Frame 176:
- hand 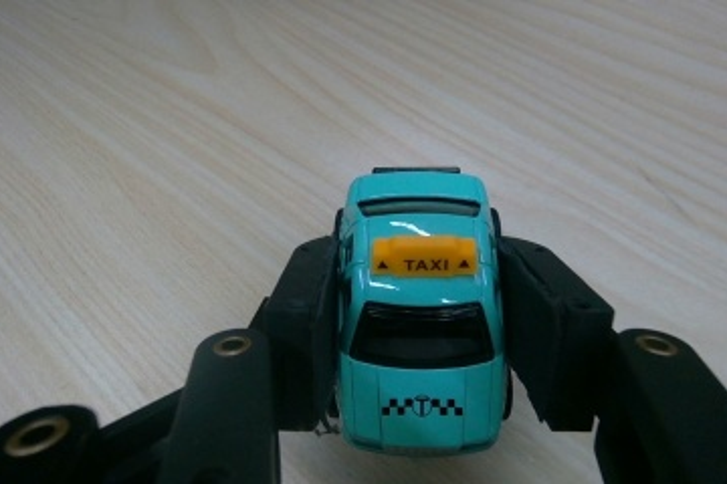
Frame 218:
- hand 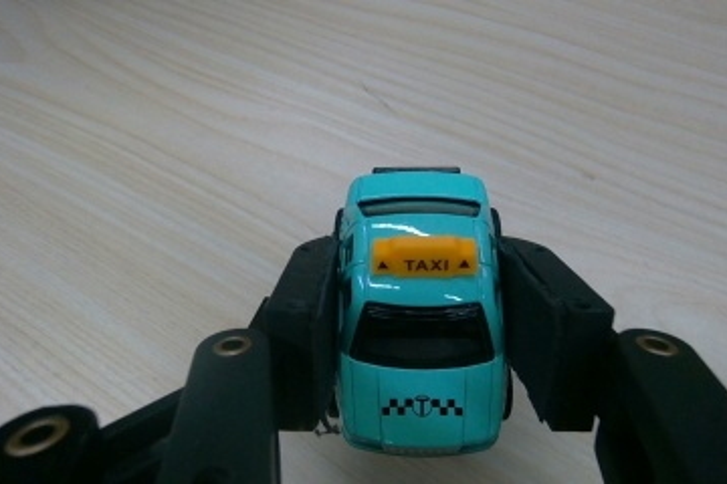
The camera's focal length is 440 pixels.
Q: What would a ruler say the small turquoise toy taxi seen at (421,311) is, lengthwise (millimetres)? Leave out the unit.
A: 56
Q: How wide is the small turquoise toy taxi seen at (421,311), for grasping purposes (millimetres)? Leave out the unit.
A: 30
